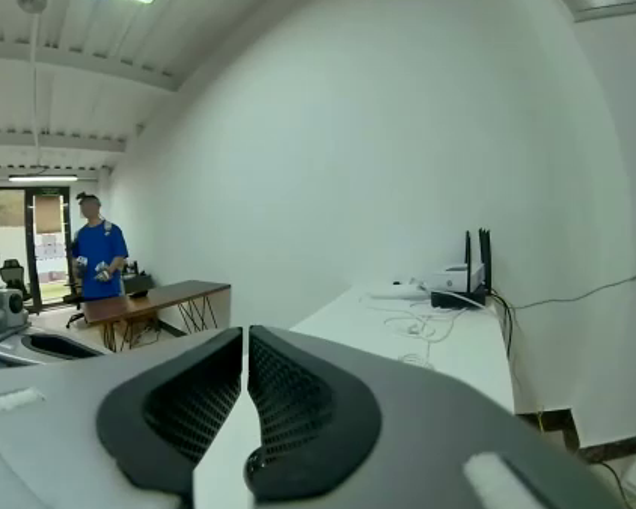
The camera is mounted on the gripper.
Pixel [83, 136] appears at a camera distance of 71.4 inches.
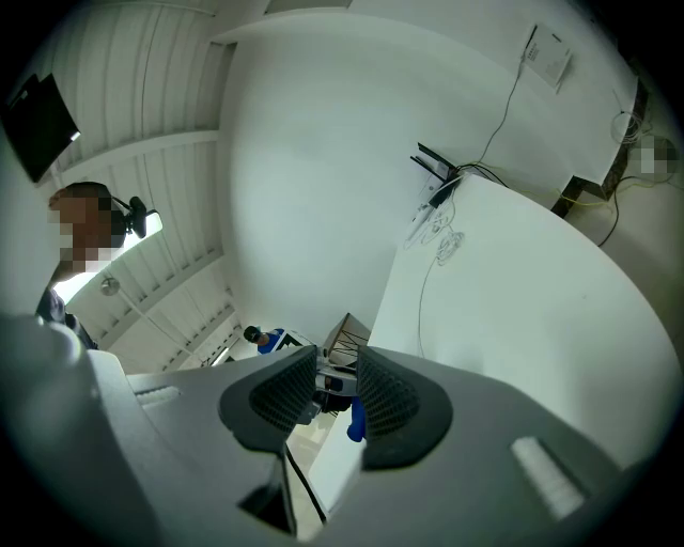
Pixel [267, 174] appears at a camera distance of 43.5 inches.
